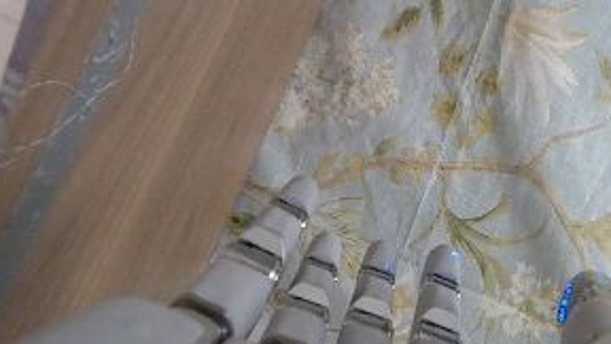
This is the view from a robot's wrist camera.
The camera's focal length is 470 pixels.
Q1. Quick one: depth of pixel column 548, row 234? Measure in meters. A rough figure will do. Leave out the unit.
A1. 0.45

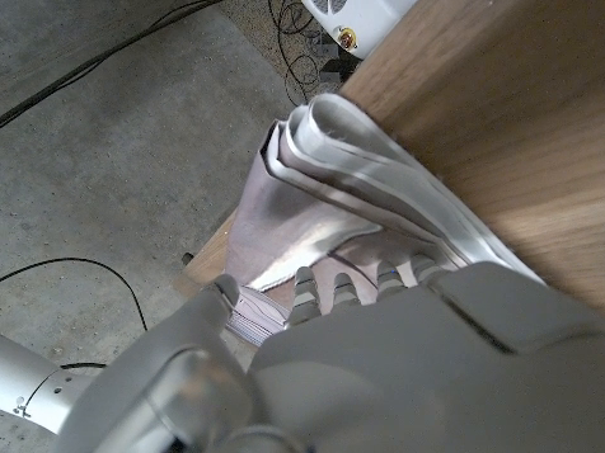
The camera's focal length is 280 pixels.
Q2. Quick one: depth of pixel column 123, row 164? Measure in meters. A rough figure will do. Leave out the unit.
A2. 0.87

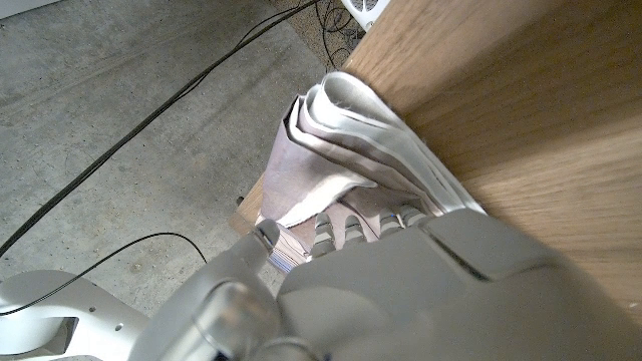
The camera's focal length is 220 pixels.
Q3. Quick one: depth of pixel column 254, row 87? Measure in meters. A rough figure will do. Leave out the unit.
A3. 1.03

